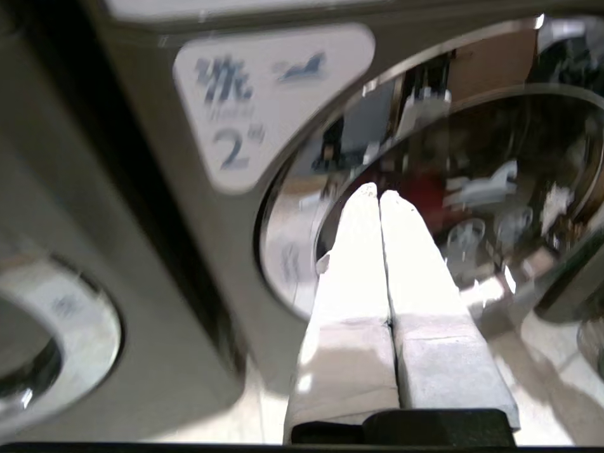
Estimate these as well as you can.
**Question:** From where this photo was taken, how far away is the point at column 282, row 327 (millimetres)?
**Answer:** around 673 mm

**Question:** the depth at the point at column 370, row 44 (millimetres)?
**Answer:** around 343 mm

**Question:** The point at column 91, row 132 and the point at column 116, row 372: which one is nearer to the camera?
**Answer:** the point at column 91, row 132

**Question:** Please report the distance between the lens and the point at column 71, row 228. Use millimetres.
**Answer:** around 438 mm

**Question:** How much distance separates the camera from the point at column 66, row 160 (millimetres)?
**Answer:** around 389 mm

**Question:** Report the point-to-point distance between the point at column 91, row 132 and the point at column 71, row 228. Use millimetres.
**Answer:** around 107 mm

